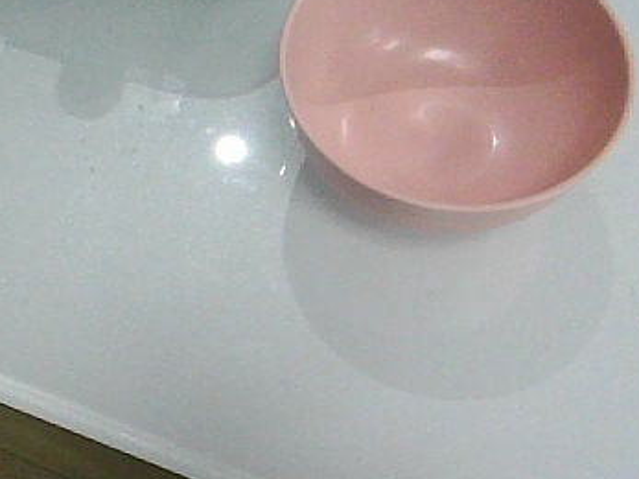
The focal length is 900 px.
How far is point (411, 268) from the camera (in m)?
0.377
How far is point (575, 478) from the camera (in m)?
0.339
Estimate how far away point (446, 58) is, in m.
0.395
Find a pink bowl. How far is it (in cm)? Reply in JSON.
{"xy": [457, 69], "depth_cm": 39.6}
